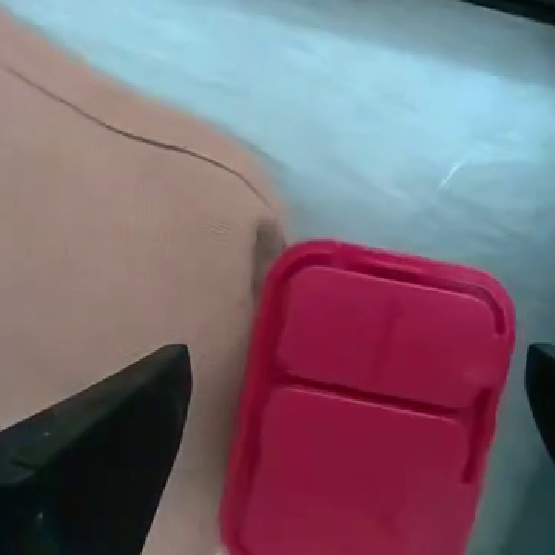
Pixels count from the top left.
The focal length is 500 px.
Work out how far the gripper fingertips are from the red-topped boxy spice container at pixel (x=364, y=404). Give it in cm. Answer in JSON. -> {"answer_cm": 1.3}
